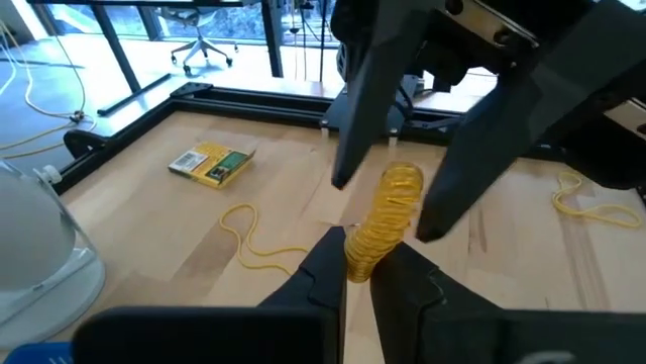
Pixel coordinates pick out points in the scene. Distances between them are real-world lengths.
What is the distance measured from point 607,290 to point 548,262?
0.049 metres

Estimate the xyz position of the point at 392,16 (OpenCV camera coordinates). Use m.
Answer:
(0.019, -0.047, 0.091)

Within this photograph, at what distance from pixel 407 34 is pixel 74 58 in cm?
445.7

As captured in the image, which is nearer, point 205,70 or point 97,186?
point 97,186

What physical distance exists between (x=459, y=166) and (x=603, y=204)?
401 mm

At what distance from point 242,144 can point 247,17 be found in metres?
3.195

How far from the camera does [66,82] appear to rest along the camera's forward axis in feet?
9.836

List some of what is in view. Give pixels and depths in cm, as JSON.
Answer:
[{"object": "yellow spiral coil", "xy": [384, 218], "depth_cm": 7.6}]

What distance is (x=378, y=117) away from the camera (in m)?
0.086

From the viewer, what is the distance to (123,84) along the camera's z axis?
113.28 inches

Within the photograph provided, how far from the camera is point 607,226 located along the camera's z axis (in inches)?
13.85

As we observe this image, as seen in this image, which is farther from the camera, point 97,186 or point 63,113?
point 63,113

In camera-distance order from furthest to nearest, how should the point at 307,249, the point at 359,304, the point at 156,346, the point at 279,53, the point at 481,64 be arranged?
the point at 279,53 > the point at 307,249 > the point at 359,304 > the point at 481,64 > the point at 156,346

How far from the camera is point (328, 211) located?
39.4 cm

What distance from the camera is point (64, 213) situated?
0.300 m

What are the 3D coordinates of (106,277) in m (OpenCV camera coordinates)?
(-0.230, 0.097, 0.339)

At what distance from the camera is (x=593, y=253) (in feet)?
1.072

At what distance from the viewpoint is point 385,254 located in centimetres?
8.5
